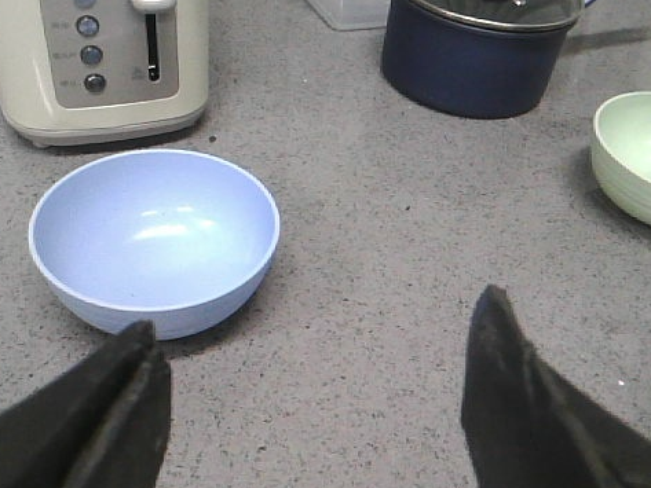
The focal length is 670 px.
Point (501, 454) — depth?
10.1 cm

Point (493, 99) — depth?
58.3 cm

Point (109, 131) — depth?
48.8 cm

